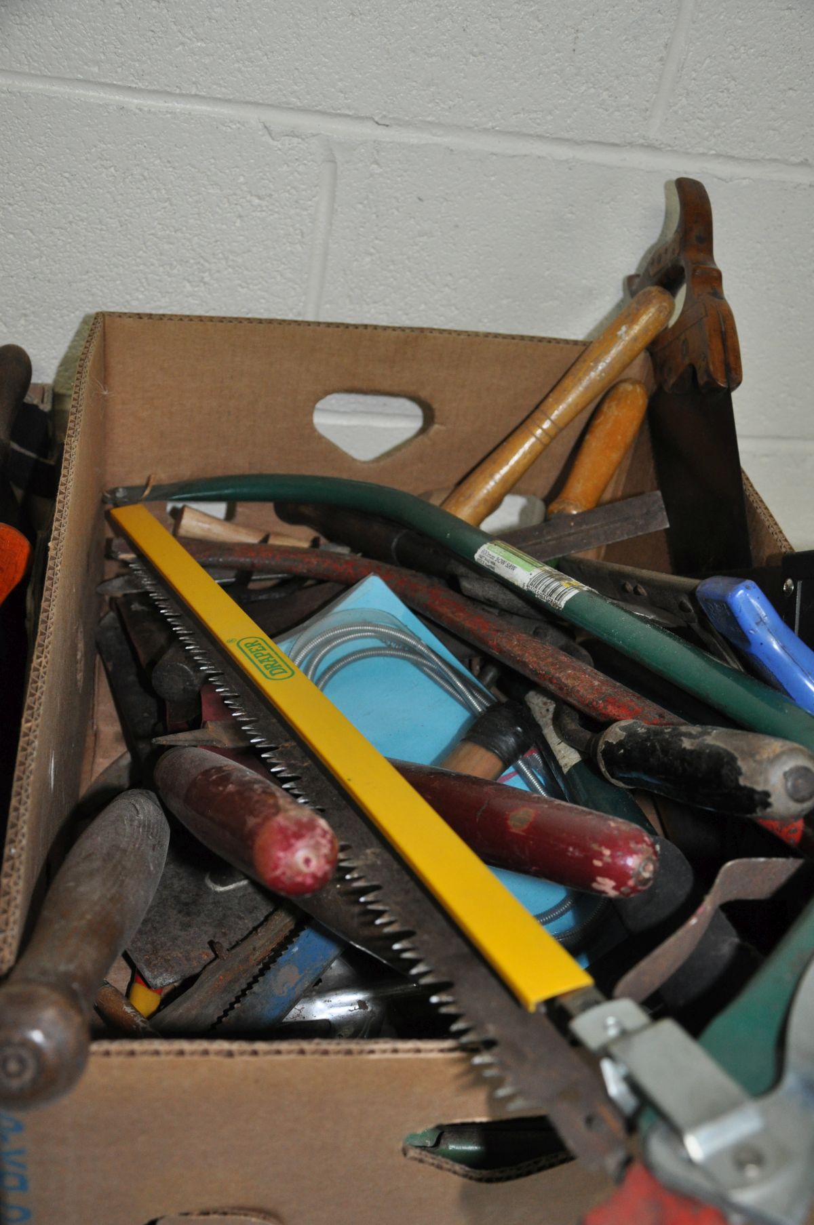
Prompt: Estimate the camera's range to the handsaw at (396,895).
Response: From the viewpoint of this photo, the handsaw at (396,895) is 31.1 in away.

